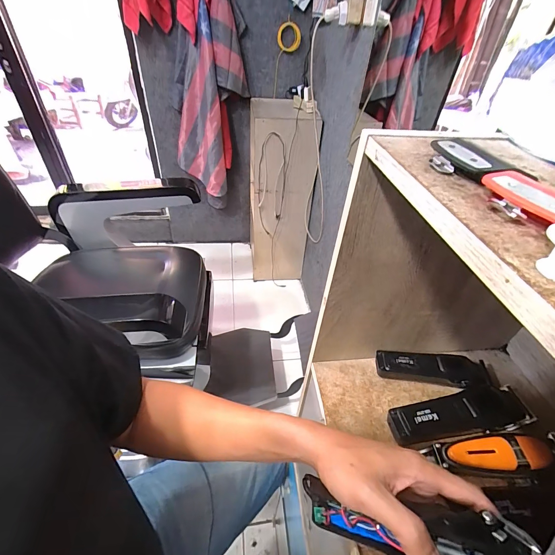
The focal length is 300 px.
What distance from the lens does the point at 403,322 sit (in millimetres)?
381

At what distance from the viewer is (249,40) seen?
123.8cm

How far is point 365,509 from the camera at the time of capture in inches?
9.31

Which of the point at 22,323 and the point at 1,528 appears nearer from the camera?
the point at 1,528

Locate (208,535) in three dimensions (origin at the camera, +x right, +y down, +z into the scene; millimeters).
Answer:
(-113, 421, 497)

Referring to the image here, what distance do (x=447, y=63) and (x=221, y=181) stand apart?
125.1cm

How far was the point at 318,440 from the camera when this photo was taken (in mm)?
295

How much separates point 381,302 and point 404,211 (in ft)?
0.380

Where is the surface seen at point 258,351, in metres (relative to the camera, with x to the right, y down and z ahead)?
(-0.083, 0.316, 1.303)

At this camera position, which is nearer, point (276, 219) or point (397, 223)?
point (397, 223)

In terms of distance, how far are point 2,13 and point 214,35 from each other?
89.1cm

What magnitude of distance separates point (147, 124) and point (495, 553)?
6.071 feet

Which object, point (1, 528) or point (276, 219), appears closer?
point (1, 528)

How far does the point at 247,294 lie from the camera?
1.739m

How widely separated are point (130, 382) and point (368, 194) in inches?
13.76

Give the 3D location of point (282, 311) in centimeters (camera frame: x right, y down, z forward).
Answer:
(2.5, 18.8, 166.2)

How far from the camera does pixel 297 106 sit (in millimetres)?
1443

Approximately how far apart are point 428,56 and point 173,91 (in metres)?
1.208

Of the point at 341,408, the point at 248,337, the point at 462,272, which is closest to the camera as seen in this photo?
the point at 462,272

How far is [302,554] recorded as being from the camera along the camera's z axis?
2.988 ft

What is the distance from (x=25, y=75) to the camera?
4.331 feet

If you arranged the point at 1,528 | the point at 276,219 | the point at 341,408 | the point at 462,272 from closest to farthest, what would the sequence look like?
the point at 1,528 → the point at 462,272 → the point at 341,408 → the point at 276,219

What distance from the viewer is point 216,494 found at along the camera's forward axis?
0.558 meters
